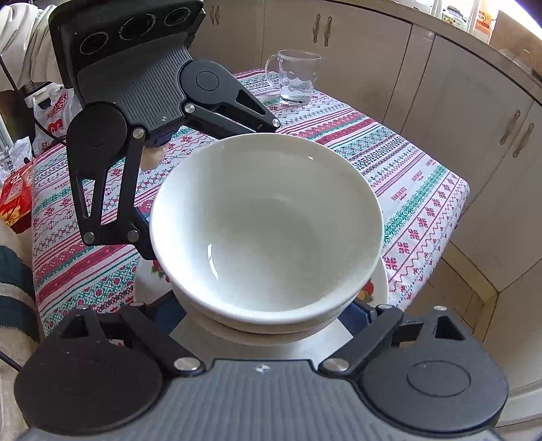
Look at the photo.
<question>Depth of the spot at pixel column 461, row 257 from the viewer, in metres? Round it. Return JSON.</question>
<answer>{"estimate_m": 0.81}</answer>
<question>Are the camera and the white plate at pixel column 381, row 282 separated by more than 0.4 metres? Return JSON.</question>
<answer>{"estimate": false}</answer>
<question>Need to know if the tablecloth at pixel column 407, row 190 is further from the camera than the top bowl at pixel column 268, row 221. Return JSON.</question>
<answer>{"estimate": true}</answer>
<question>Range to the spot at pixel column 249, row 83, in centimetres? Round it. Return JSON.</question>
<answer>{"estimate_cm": 49}</answer>
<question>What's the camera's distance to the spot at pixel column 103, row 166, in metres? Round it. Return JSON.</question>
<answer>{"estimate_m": 0.12}</answer>
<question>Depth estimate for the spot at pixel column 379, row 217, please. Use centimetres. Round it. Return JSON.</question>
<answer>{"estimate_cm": 10}</answer>
